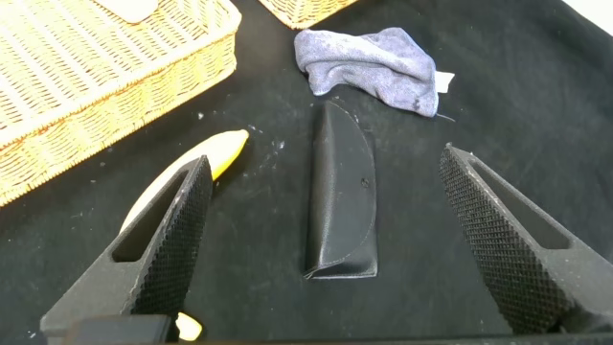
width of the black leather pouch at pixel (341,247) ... 2.4 inches
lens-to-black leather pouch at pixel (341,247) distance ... 10.4 inches
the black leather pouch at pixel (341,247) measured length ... 6.7 inches
